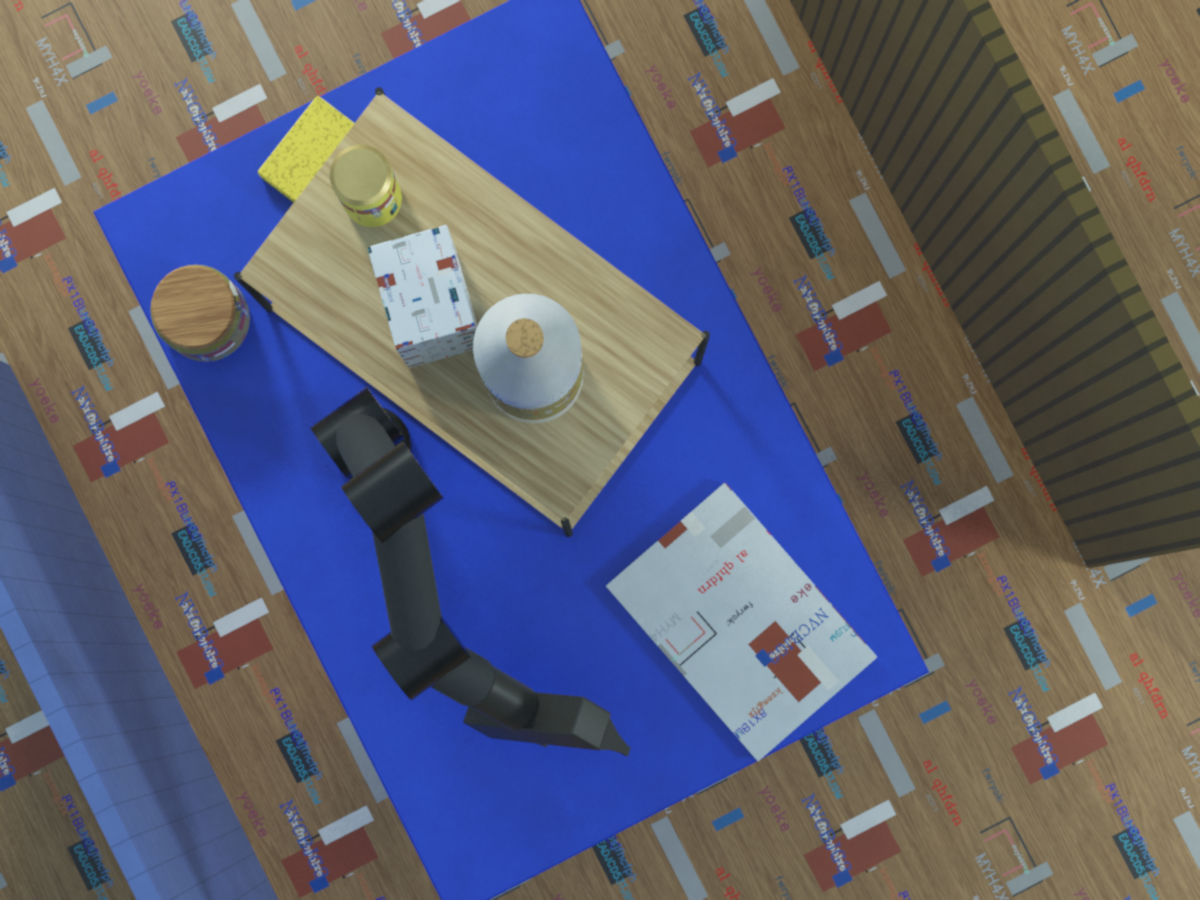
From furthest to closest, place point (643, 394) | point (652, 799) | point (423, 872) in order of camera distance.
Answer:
point (423, 872), point (652, 799), point (643, 394)

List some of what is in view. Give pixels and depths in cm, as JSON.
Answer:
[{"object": "box", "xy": [424, 296], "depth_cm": 250.6}, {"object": "sponge", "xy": [305, 149], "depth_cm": 289.7}]

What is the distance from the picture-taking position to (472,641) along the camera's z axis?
2.893 meters

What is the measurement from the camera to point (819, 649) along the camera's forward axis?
2880 millimetres

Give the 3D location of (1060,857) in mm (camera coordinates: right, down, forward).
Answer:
(537, 476, 3478)

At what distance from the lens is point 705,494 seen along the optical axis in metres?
2.902

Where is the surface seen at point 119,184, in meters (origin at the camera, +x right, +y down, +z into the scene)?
(-0.570, -0.315, 3.536)

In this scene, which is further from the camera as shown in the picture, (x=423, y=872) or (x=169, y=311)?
(x=423, y=872)

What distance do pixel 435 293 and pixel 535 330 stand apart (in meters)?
0.182

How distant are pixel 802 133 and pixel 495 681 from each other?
45.18 inches

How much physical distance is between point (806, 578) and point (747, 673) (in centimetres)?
10.8

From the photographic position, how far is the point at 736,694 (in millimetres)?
2877

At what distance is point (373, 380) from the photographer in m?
2.904

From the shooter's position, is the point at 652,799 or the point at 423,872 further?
the point at 423,872

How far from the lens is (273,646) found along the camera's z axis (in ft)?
11.476

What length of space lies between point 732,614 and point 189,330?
0.587 meters

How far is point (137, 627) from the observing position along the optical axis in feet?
11.373

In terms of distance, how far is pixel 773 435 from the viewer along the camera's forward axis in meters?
2.906
